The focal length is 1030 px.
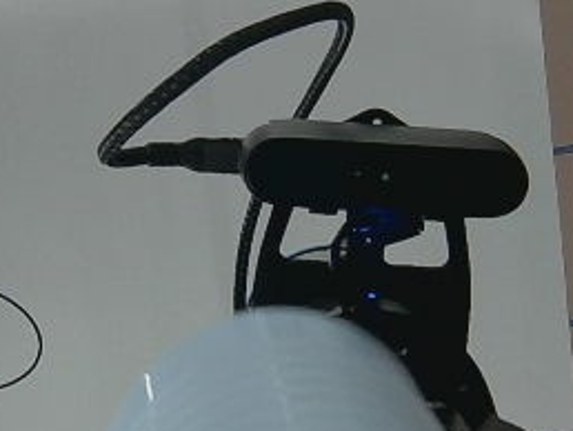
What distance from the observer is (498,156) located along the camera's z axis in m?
0.318

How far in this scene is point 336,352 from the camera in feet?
0.592

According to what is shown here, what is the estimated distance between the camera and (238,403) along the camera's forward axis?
16.5 cm

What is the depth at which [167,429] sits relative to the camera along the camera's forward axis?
16.9 centimetres

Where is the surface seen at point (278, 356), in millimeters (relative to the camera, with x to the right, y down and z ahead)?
(-1, 24, 178)

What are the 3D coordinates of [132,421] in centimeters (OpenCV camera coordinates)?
(-2.8, 3.7, 18.2)

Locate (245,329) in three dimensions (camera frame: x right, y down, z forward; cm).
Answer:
(-0.8, 2.1, 19.1)

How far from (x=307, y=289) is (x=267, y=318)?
0.155 m

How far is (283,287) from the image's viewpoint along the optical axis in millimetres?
368

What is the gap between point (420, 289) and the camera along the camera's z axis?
313 millimetres

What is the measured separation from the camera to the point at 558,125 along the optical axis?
140.4 cm

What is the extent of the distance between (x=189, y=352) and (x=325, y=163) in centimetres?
13.4

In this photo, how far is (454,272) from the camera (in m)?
0.318

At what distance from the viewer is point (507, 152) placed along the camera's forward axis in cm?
31.9
